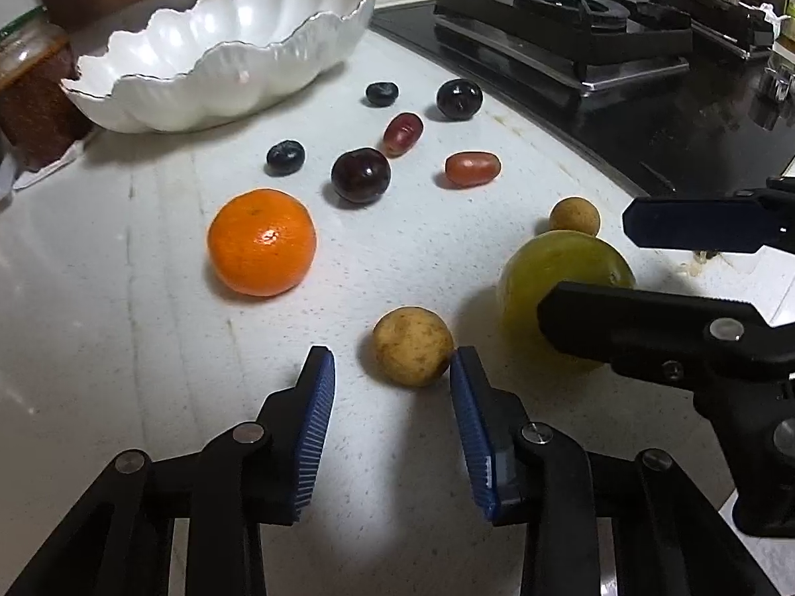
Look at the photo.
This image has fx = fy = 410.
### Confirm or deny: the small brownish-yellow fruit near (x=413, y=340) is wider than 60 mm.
no

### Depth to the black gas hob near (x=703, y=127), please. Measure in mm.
Looks like 237 mm.

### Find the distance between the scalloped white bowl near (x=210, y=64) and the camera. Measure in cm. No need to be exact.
Somewhere near 20 cm.

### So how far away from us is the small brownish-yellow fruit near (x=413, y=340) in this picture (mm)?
Somewhere near 126 mm.

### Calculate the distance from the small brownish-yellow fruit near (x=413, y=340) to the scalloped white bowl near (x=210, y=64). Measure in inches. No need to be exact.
The distance is about 7 in.

